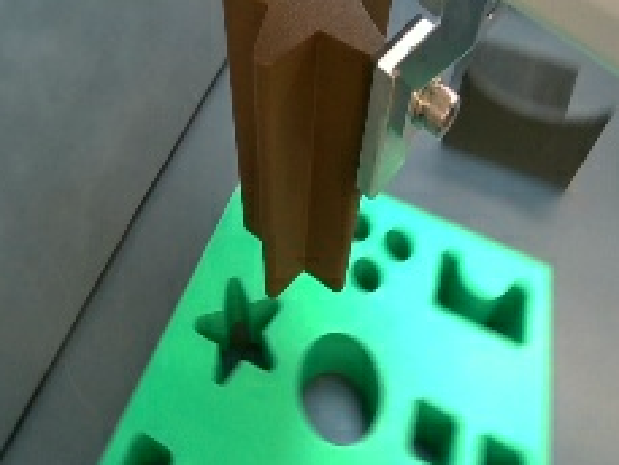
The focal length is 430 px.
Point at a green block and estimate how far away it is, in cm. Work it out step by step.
Pixel: (439, 333)
Opposite edges: (150, 366), (550, 366)
Size in pixels = 550 − 150 = 400 px
True size ≈ 24.9 cm
Depth = focal length × true size / size in pixels = 430 × 24.9 / 400 = 26.8 cm
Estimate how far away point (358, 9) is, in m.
0.121
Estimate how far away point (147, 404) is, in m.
0.246
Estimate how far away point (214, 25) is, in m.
0.466
